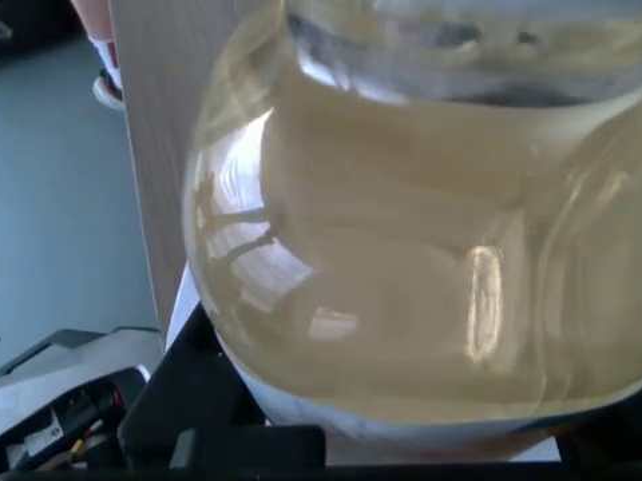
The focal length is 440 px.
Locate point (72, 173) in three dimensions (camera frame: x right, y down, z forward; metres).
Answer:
(-0.711, -0.196, 1.305)

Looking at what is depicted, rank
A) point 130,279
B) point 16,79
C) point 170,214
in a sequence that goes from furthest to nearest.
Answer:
point 16,79, point 130,279, point 170,214

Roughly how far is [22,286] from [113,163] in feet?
1.312

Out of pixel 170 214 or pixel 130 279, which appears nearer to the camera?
pixel 170 214

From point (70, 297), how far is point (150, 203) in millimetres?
975

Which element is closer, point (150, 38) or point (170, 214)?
point (170, 214)

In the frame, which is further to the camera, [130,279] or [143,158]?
[130,279]

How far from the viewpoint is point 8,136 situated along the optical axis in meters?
1.404

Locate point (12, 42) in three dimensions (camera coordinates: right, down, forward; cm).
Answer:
(-99.2, -64.2, 147.2)

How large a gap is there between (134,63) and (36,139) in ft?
4.038

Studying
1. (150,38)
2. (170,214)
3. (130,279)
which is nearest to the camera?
(170,214)

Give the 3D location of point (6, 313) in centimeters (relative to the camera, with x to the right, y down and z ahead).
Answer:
(-77.6, 18.1, 113.4)

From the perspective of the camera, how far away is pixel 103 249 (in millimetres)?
1177

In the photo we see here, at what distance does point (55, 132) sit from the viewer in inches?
54.47

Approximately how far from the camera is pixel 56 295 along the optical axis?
3.734 feet

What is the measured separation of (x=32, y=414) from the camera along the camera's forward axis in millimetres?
753

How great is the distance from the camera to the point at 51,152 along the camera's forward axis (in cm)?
135.1

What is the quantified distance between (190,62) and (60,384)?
63.5cm

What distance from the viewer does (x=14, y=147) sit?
1381 mm

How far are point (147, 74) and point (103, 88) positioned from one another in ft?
3.668

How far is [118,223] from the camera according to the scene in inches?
47.39

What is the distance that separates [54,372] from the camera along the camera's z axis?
0.760m

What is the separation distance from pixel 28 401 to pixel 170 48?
674 millimetres
